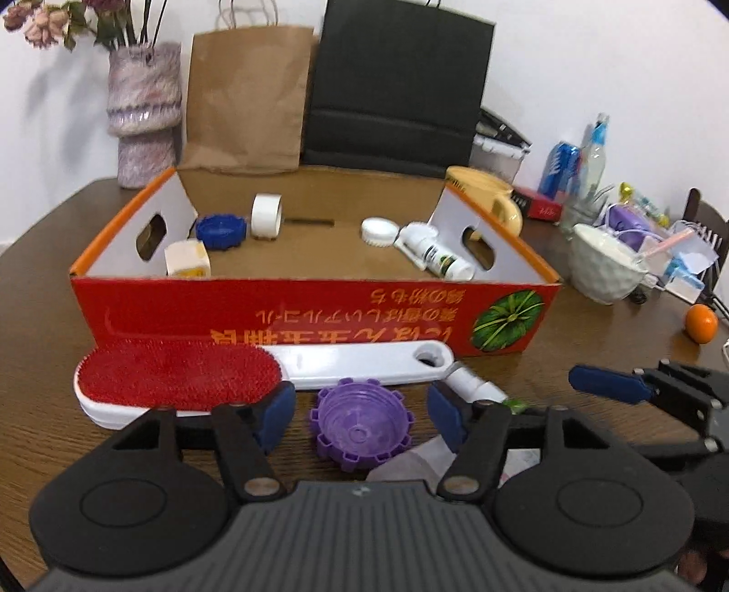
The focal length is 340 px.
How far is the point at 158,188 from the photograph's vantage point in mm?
275

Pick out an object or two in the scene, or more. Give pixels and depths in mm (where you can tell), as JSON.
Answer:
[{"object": "table", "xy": [46, 291]}, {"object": "red box", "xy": [315, 313], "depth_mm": 192}]

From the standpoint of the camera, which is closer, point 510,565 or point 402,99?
point 510,565

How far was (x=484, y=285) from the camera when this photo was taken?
0.203 metres

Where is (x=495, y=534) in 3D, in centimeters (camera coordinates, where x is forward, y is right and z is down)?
(4.6, 2.3, 4.0)

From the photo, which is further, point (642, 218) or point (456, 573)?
point (642, 218)

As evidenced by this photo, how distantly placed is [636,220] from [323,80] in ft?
1.867

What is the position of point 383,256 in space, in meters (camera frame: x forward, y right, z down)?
(0.358, 0.023, -0.051)

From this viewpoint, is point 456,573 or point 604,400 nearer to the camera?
point 456,573

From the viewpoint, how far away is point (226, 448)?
7.3 centimetres

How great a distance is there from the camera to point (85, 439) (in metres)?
0.139

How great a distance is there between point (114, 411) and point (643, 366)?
45.5 cm

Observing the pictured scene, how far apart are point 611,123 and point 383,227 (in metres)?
0.669

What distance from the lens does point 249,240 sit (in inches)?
13.55

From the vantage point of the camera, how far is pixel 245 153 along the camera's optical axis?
47.5 centimetres

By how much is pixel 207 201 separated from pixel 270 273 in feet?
0.464

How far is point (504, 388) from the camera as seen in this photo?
22.9cm

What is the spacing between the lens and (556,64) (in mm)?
474
